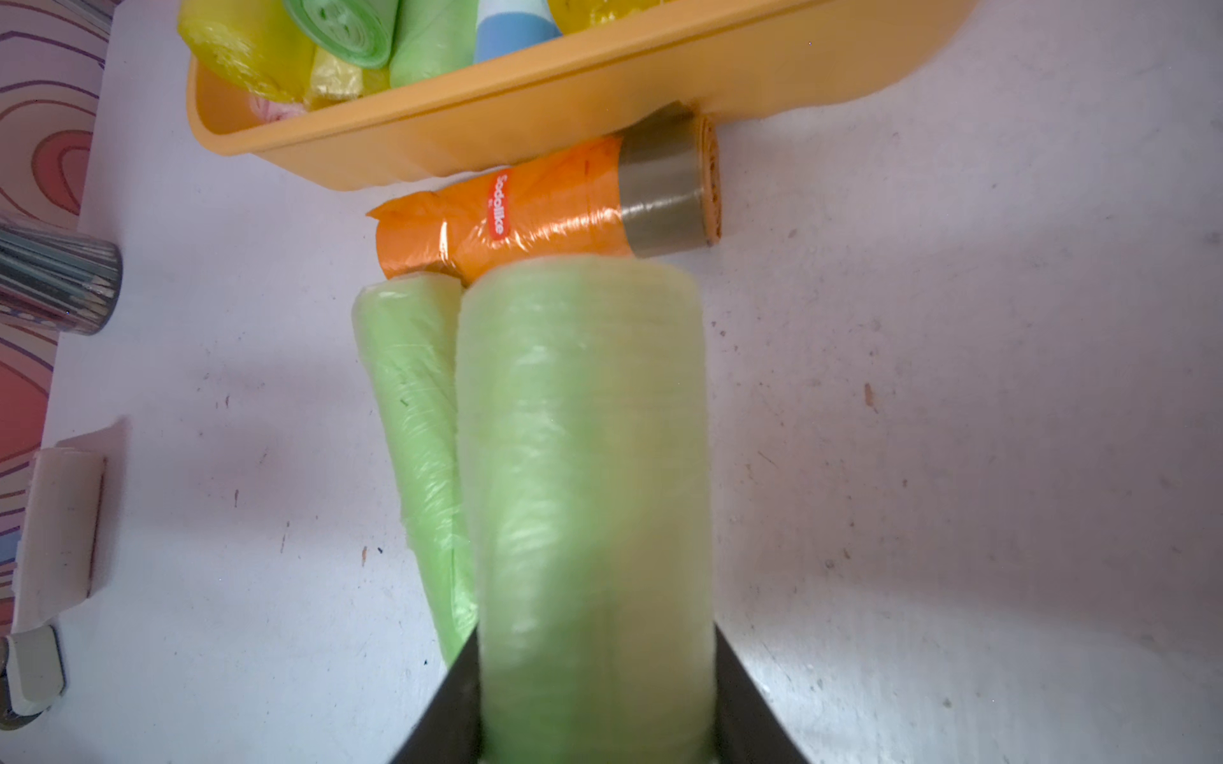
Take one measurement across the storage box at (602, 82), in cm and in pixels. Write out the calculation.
Real size ≈ 31.5 cm
Edges: (195, 134), (948, 39)
Size in the image = sqrt((948 - 195)^2 + (134 - 39)^2) = 759 px
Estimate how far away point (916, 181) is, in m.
0.150
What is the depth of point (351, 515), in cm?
24.1
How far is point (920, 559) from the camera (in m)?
0.138
